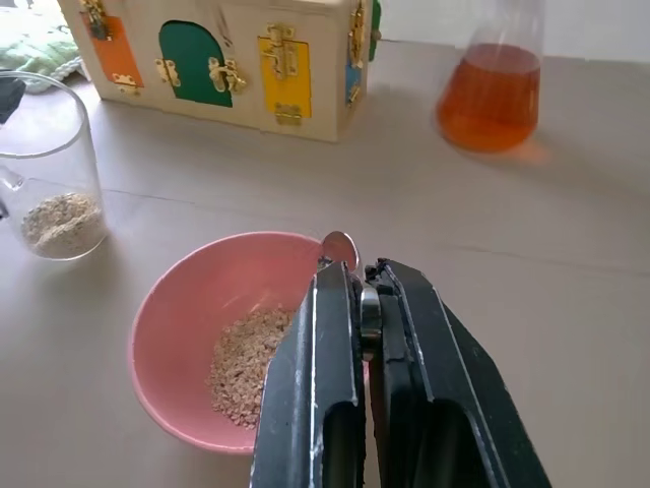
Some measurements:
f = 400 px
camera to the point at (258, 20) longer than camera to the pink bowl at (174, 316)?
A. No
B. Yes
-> B
